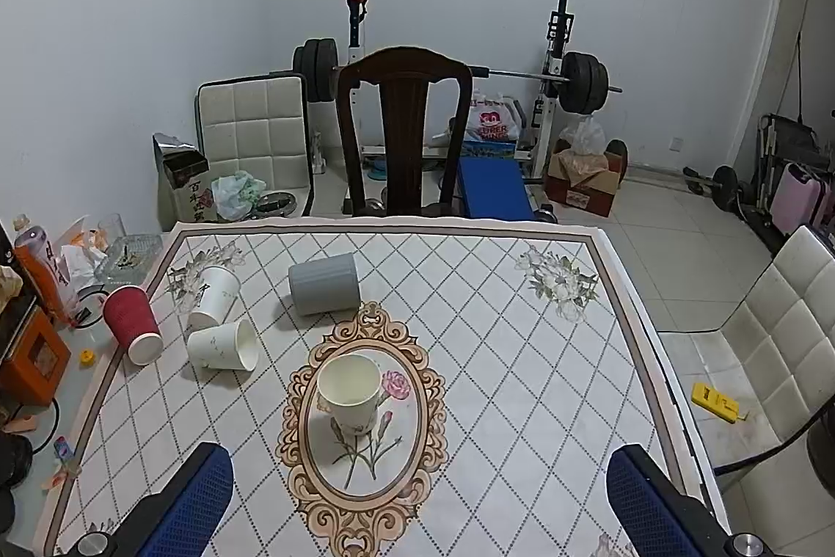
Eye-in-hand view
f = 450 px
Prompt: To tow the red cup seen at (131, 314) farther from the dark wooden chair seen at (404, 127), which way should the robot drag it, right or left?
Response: left

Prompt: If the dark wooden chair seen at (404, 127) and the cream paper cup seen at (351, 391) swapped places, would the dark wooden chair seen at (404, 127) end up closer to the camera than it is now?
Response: yes

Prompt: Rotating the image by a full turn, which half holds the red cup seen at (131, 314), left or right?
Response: left

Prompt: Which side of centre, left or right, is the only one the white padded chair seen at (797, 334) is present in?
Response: right

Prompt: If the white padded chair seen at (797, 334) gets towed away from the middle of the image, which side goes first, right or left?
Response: right

